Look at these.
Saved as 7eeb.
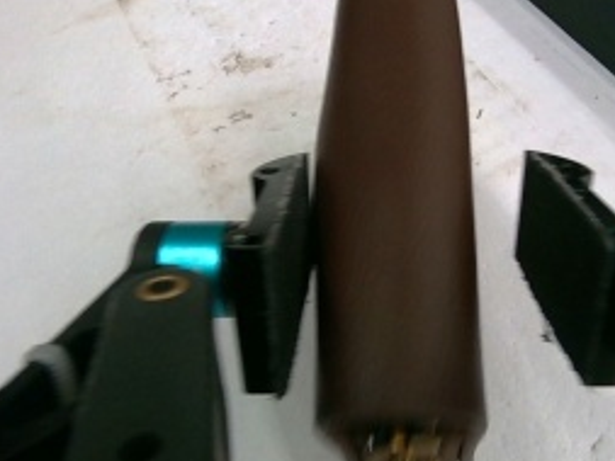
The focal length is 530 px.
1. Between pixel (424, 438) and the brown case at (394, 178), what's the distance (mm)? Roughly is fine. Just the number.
50
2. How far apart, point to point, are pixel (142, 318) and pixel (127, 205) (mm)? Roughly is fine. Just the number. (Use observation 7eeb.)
130
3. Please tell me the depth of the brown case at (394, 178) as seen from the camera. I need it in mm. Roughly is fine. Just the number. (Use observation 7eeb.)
108
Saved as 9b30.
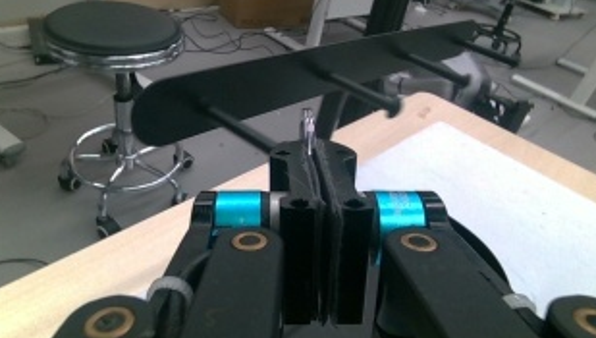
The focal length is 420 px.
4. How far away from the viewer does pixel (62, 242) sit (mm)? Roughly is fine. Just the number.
1055
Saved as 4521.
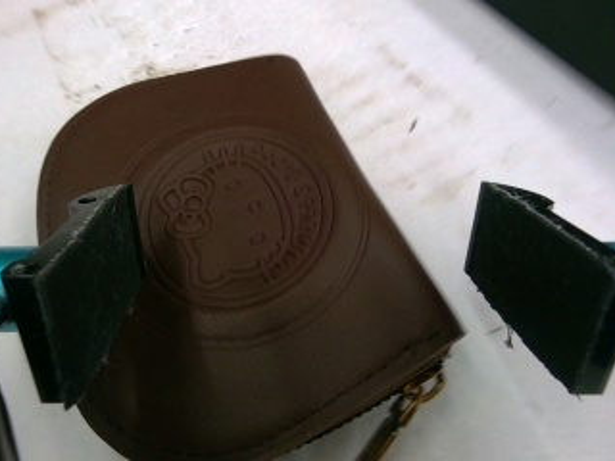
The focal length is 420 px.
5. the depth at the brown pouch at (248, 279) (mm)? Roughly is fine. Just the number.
92
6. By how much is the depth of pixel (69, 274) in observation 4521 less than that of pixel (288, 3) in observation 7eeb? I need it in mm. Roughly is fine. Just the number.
182
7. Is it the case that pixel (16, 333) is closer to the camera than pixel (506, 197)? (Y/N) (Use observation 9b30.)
Y
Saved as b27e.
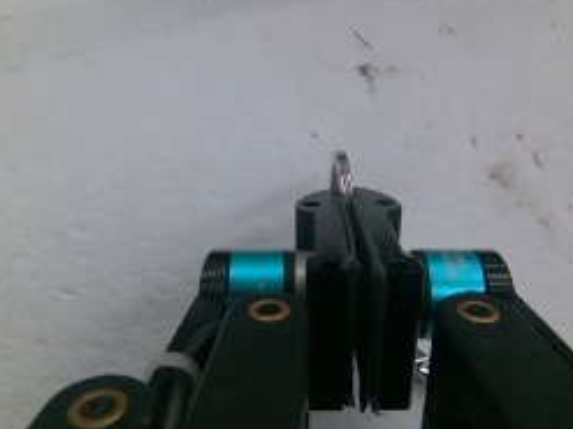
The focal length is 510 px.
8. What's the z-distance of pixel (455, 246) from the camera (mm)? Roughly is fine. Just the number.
131
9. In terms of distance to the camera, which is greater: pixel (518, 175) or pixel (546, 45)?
pixel (546, 45)
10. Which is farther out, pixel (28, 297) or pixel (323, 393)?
pixel (28, 297)
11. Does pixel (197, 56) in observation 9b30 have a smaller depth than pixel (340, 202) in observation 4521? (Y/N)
N
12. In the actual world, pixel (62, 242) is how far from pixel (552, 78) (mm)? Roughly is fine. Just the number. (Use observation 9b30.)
2862
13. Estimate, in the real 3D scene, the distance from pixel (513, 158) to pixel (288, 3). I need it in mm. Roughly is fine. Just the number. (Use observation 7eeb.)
131
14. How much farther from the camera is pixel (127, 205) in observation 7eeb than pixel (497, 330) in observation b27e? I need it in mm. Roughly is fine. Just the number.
126
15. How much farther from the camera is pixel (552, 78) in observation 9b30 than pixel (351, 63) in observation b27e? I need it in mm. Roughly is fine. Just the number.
2557
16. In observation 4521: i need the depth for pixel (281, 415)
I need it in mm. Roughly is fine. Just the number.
81
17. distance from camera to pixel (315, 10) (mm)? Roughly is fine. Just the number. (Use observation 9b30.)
2104
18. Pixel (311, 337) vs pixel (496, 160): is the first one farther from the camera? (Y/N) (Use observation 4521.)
N
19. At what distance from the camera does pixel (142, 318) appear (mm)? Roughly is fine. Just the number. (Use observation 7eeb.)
72
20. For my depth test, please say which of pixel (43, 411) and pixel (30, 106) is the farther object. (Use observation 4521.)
pixel (30, 106)
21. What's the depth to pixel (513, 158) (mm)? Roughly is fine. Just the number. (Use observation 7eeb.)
190
